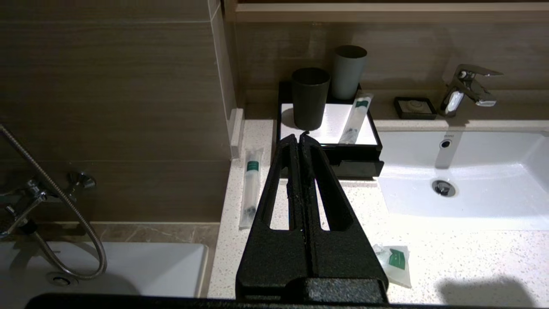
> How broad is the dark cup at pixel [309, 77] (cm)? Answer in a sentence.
Width-wise, the dark cup at pixel [309, 77] comes in at 6.5 centimeters.
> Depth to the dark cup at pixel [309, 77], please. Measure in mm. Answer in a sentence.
Relative to the camera, the dark cup at pixel [309, 77] sits at a depth of 560 millimeters.
